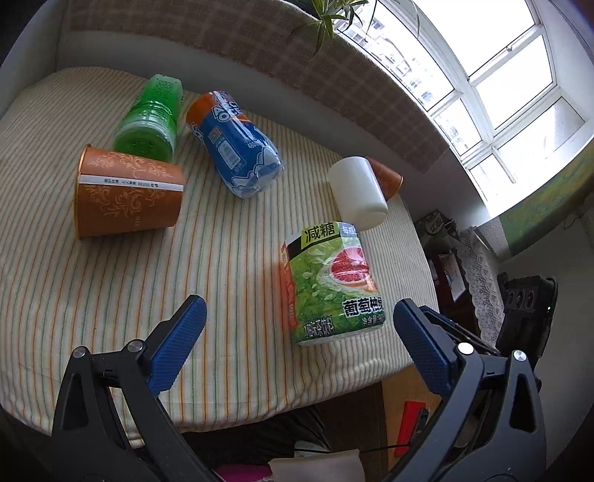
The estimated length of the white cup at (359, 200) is 0.112 m.
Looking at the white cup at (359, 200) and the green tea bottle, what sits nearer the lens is the green tea bottle.
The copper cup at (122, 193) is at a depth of 0.117 m.
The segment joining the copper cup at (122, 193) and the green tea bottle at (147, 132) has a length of 0.067 m.
